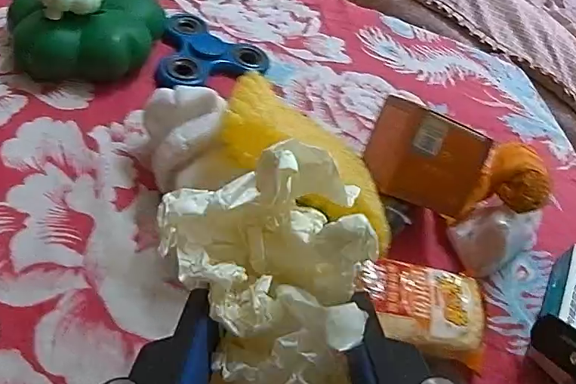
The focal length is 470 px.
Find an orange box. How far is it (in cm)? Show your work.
Location: (427, 160)
Endpoints: (406, 201), (442, 115)
Apparent size = sqrt((442 - 406)^2 + (201 - 115)^2) = 93 px
True size: about 4.3 cm
Distance from the camera = focal length * true size / apparent size = 470 * 4.3 / 93 = 21.7 cm
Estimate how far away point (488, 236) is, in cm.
22.0
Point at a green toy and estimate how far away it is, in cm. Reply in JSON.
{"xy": [66, 31], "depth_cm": 21.0}
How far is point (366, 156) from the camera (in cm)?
24.3
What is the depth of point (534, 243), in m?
0.27
